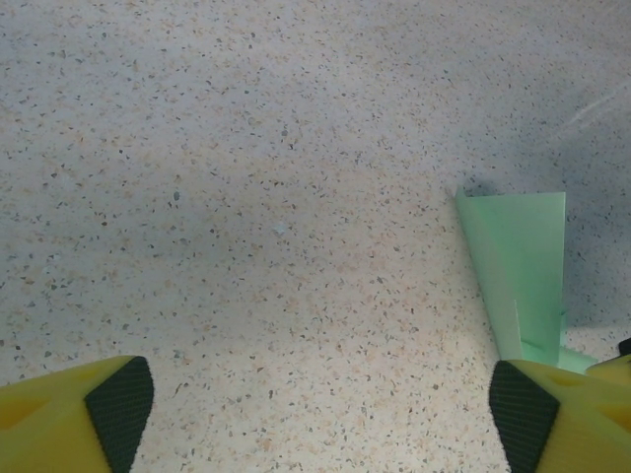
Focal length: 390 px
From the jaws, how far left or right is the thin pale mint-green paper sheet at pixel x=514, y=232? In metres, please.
0.129 to the right
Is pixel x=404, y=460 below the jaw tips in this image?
Yes.
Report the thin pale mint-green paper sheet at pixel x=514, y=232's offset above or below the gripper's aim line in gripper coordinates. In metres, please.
0.041 down
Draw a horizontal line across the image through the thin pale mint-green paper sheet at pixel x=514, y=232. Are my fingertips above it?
No.
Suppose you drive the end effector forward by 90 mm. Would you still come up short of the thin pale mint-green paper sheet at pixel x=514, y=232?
Yes.
